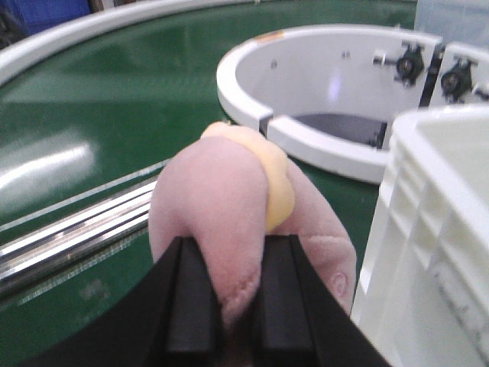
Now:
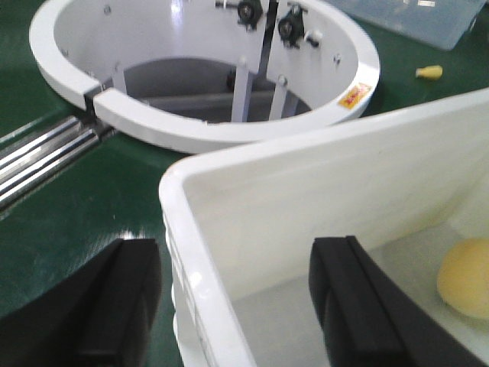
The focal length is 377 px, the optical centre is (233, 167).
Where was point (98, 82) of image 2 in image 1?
[271, 111]
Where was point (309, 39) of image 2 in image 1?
[478, 92]
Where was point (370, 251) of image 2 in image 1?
out of view
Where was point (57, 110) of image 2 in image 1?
hidden
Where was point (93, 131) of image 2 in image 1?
hidden
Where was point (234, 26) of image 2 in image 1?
[391, 82]
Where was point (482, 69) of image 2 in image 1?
out of view
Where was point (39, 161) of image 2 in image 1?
hidden
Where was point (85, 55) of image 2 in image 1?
hidden
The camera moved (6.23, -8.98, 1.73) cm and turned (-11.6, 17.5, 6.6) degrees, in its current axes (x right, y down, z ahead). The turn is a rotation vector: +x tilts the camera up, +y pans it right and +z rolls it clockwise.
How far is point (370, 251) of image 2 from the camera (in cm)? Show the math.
In image 1: out of view, so can't triangulate
Estimated depth: about 45.0 cm
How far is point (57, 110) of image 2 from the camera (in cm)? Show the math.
In image 1: hidden, so can't triangulate
Estimated depth: about 59.0 cm
